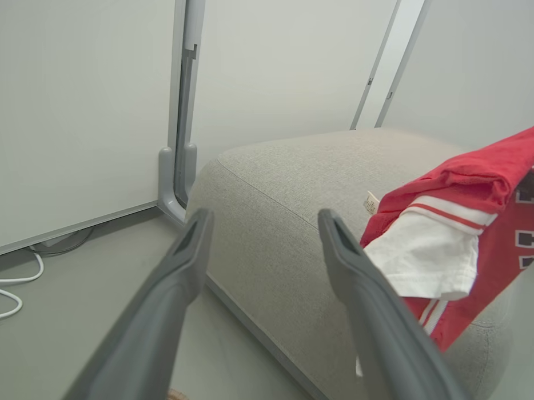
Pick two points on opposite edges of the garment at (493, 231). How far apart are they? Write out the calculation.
Physical span ≈ 9.7 cm
Edges: (431, 170), (528, 266)
Apparent span = √((528 − 431)² + (266 − 170)²) = 136 px
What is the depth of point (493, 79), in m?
1.052
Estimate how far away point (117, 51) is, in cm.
54.5
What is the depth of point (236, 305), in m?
0.515
